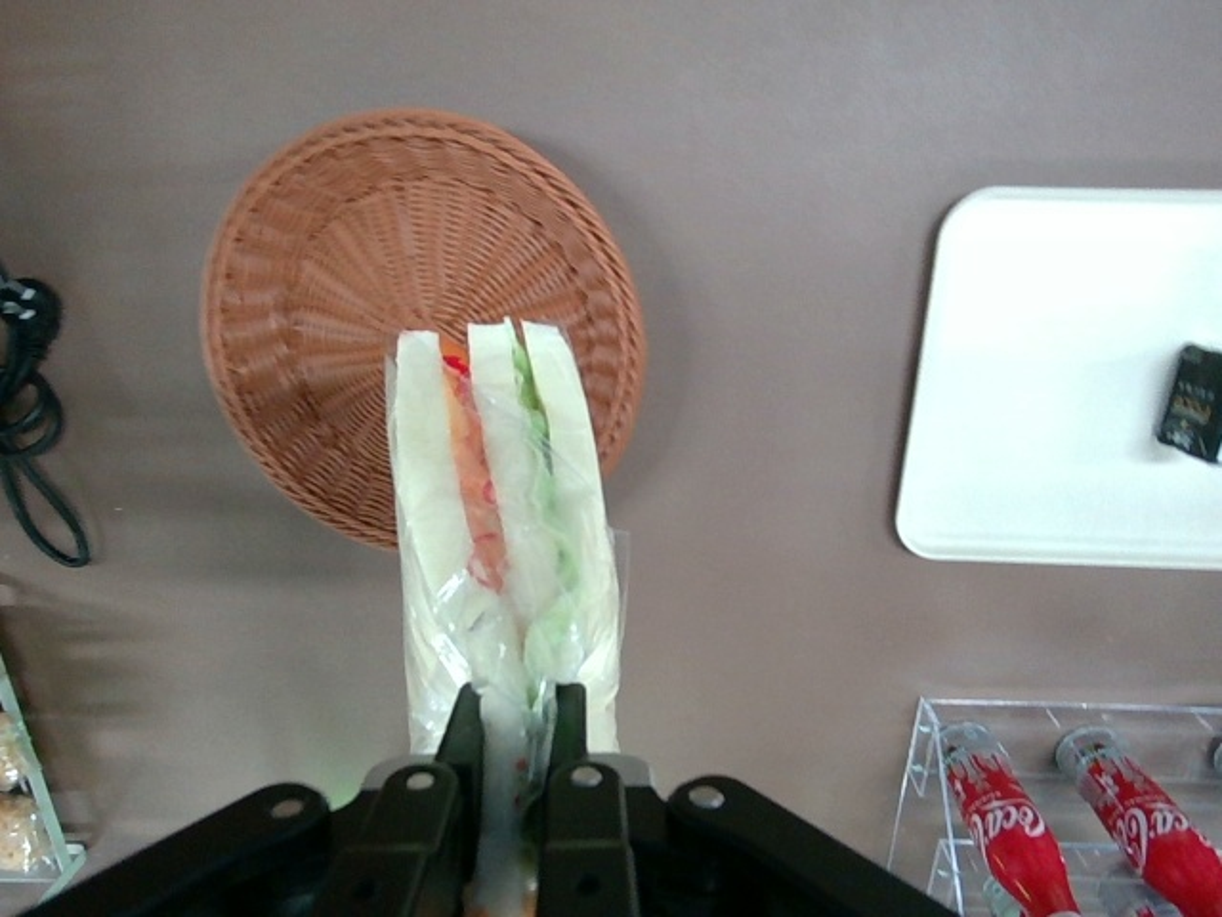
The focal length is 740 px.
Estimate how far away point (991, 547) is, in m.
0.568
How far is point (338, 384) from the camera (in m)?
0.538
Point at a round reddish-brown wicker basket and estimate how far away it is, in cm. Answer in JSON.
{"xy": [344, 249], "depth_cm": 50.5}
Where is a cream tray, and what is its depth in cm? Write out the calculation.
Position in the image: (1070, 383)
Endpoints: (1058, 563), (1064, 189)
Apparent span = √((1064 - 1058)² + (563 - 189)²) = 374 px
Real span ≈ 27.5 cm
Distance from the camera = focal length · real span / apparent span = 740 · 27.5 / 374 = 54.4 cm
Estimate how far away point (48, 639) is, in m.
0.646
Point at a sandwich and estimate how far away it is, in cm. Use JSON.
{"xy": [505, 526], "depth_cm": 16.8}
